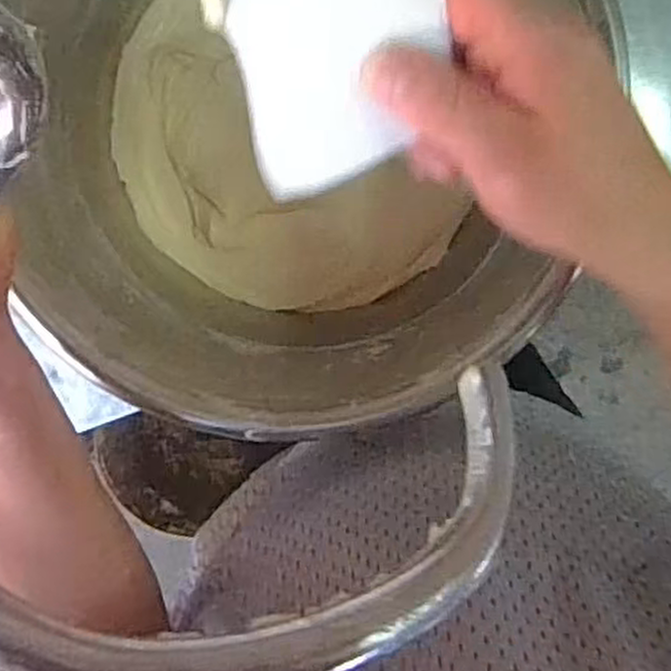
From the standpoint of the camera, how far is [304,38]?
24.6 centimetres

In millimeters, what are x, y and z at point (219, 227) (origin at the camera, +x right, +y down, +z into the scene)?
(-88, -86, 585)

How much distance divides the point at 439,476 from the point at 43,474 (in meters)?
0.18

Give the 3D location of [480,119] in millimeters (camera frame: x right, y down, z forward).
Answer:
(49, -73, 242)

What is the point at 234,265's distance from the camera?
597 mm

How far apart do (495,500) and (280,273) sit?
458 millimetres

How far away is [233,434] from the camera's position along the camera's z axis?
0.41 meters

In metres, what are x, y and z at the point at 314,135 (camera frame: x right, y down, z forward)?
(-0.008, -0.075, 0.275)

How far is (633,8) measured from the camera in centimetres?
66.1

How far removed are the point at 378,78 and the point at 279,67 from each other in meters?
0.03

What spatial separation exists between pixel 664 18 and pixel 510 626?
1.950 ft

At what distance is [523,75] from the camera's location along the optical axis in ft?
0.77

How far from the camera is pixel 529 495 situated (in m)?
0.38

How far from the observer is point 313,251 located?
609mm

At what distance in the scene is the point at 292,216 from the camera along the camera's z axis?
597 millimetres

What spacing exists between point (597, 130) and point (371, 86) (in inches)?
3.10

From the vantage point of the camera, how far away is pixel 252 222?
23.22 inches

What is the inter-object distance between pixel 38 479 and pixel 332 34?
0.22m
